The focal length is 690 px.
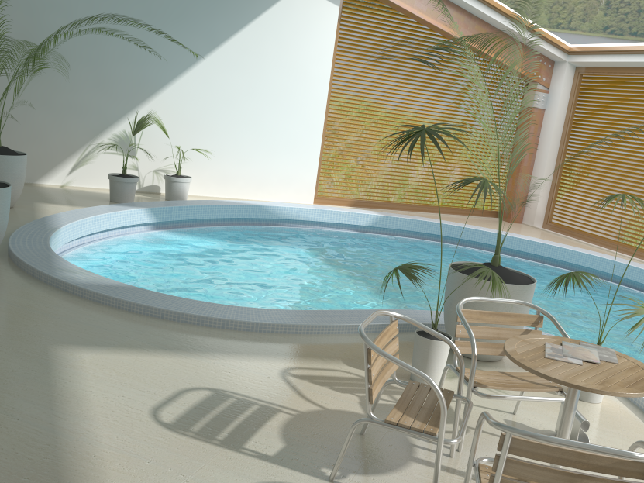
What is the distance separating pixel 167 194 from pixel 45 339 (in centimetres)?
607

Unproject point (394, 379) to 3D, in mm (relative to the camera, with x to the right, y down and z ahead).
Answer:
(380, 719, 3554)

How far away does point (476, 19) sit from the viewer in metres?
11.9

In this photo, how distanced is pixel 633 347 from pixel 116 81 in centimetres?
777

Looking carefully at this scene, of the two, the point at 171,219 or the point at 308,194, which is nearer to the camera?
the point at 171,219

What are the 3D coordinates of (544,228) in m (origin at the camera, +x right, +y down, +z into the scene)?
(4.25, -0.25, 13.07)

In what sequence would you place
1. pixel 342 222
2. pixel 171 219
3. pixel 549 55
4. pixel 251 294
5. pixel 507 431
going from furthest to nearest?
pixel 549 55 > pixel 342 222 > pixel 171 219 > pixel 251 294 > pixel 507 431

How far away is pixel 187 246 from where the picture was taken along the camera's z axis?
869 centimetres

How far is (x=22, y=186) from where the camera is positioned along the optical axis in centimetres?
823

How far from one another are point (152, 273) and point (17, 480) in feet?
14.6

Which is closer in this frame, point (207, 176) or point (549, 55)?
point (207, 176)

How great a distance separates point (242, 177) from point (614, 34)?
35.8ft

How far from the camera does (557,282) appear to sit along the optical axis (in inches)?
182

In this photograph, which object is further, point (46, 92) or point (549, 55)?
point (549, 55)

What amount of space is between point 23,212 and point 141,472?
5917 millimetres

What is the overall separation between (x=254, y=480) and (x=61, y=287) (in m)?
3.00

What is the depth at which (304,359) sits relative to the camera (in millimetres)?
4676

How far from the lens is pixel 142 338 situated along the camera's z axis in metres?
4.65

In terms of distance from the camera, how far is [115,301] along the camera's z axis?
17.0 ft

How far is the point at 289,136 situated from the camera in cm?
1140

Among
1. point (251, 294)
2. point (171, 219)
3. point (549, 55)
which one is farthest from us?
point (549, 55)

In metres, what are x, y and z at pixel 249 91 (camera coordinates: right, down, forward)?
(-1.14, -2.36, 10.98)

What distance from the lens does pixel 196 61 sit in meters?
10.6
